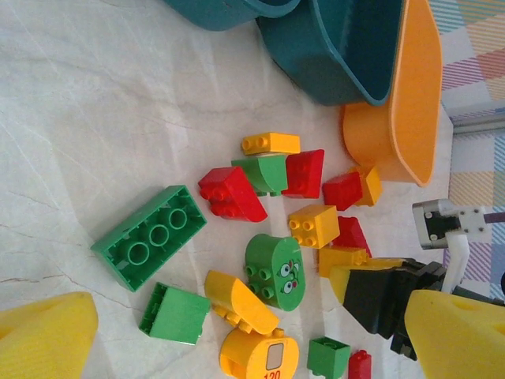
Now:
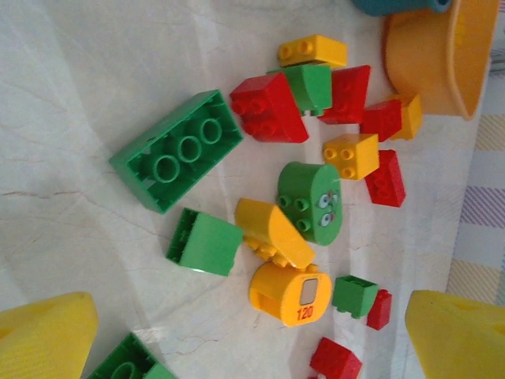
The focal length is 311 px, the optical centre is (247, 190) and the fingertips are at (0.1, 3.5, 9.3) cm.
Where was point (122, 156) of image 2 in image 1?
[101, 245]
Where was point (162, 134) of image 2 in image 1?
[136, 225]
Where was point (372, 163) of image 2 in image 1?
[332, 232]
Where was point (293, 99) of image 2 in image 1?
[252, 184]
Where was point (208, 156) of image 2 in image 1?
[176, 239]
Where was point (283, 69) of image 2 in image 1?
[245, 158]
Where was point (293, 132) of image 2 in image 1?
[252, 213]
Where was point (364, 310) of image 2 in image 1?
[337, 374]
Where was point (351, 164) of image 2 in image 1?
[312, 234]
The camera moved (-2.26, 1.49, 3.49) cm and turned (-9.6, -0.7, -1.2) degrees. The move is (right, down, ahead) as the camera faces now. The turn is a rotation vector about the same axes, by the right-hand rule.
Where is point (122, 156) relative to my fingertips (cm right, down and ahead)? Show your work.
Match in image 1: (101, 245)
Lens distortion: small
With the camera's turn undone = (101, 245) rotated by (9.6, 0.7, 1.2) degrees = (107, 189)
Parallax in y = 189 - 156 = 33 px
Pixels from centre = 189 - 190 = -1 px
Depth = (focal length × move down - pixels from centre × move ahead) / parallax = (311 × 1.49 - (-1) × 3.49) / 33 = (463.39 - (-3.49)) / 33 = 466.88 / 33 = 14.1 cm
Right of the camera = (x - centre x) × depth / focal length = (122 - 247) × 14.1 / 311 = -5.7 cm
Down from the camera = (y - centre y) × depth / focal length = (156 - 190) × 14.1 / 311 = -1.5 cm
Offset = (right, down, depth) - fingertips = (-5.7, -1.5, 14.1) - (0.1, 3.5, 9.3) = (-5.8, -5.0, 4.8) cm
Between the fingers? no
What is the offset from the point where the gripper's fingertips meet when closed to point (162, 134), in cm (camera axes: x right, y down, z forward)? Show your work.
Match in image 1: (136, 225)
Lens distortion: small
With the camera's turn undone = (136, 225) rotated by (9.6, 0.7, 1.2) degrees = (141, 170)
Parallax in y = 170 - 134 = 36 px
Pixels from centre = 170 - 190 = -20 px
Depth = (focal length × move down - pixels from centre × move ahead) / parallax = (311 × 1.49 - (-20) × 3.49) / 36 = (463.39 - (-69.8)) / 36 = 533.19 / 36 = 14.8 cm
Right of the camera = (x - centre x) × depth / focal length = (162 - 247) × 14.8 / 311 = -4.0 cm
Down from the camera = (y - centre y) × depth / focal length = (134 - 190) × 14.8 / 311 = -2.7 cm
Offset = (right, down, depth) - fingertips = (-4.0, -2.7, 14.8) - (0.1, 3.5, 9.3) = (-4.1, -6.2, 5.5) cm
Between the fingers? no
